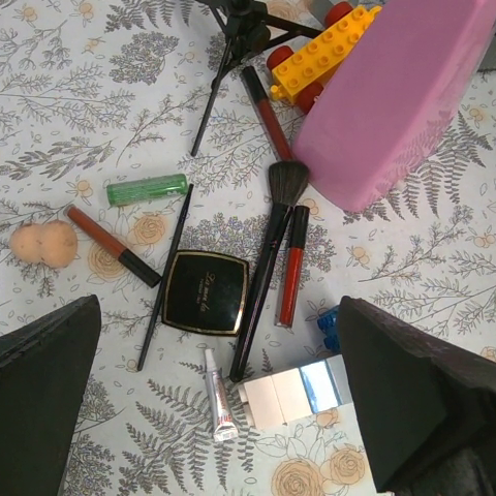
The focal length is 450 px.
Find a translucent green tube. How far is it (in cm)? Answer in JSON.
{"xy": [147, 189], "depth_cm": 38.0}
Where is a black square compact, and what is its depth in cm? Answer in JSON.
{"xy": [203, 291], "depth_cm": 35.5}
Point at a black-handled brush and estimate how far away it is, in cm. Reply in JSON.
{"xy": [268, 258], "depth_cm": 36.8}
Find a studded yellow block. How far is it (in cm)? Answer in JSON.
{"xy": [319, 52], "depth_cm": 39.0}
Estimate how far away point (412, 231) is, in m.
0.384
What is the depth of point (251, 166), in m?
0.401
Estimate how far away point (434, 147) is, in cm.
40.1
